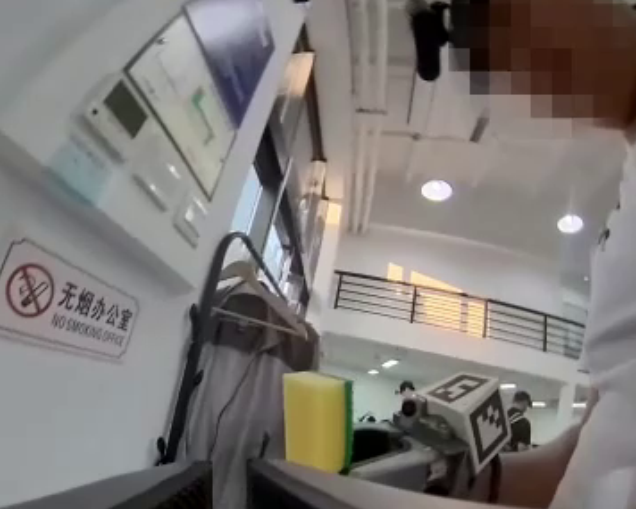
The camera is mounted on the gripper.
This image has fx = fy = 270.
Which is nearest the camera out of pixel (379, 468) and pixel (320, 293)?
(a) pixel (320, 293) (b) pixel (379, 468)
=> b
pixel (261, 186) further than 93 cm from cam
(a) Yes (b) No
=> a
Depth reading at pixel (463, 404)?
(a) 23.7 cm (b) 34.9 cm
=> a
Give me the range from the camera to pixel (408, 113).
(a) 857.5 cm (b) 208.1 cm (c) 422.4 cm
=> c
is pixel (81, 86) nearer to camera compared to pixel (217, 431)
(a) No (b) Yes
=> b
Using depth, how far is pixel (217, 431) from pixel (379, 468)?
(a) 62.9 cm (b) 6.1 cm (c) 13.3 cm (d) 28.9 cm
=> a
